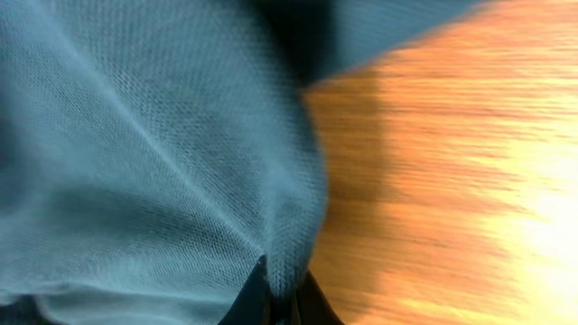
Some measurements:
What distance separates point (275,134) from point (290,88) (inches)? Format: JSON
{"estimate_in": 0.5}
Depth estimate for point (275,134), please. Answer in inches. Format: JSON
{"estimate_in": 3.0}
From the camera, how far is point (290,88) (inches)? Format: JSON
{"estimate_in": 2.9}
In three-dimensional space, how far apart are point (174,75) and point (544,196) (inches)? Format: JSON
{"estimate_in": 3.8}
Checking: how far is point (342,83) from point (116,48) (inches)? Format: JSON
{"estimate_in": 2.4}
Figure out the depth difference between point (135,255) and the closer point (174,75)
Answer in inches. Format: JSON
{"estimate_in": 1.2}
